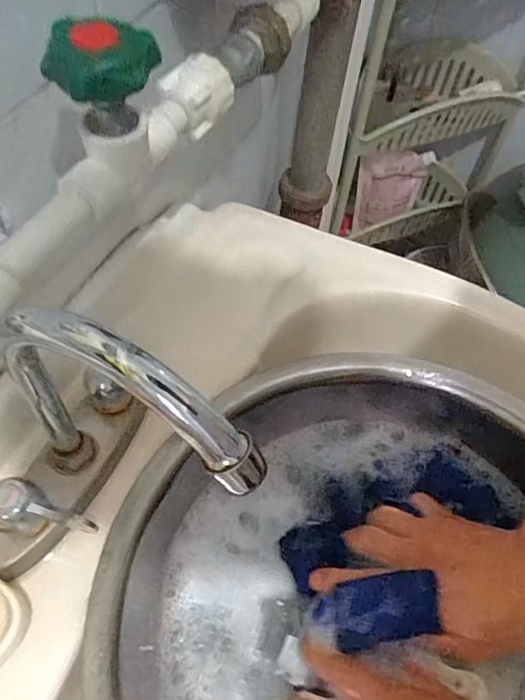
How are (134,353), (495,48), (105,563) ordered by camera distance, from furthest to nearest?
(495,48) → (105,563) → (134,353)

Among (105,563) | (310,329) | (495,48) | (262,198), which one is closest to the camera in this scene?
(105,563)

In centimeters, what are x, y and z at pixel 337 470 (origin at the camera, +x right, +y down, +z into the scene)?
(6.7, 10.8, 46.4)

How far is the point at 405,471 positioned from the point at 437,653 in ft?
0.46

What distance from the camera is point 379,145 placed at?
1002 millimetres

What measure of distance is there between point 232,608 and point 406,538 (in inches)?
5.81

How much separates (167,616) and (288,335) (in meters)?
0.26

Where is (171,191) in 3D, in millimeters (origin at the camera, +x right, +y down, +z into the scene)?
(-88, -153, 502)

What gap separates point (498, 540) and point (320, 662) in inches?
6.07

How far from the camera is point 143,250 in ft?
1.56

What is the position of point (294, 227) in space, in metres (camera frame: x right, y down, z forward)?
(0.033, -0.127, 0.540)

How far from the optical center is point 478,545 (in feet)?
1.23

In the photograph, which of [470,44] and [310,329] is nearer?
[310,329]

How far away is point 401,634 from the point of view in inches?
13.76

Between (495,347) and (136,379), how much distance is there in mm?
412

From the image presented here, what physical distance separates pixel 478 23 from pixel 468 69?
0.320 feet

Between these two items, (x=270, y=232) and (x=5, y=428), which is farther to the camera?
(x=270, y=232)

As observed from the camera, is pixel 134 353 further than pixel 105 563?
No

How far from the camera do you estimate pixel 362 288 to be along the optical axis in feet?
1.67

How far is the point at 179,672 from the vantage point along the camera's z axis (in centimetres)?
39.3

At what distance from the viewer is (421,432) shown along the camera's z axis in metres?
0.47

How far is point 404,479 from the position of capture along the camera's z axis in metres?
0.46

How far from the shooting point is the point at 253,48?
365 millimetres
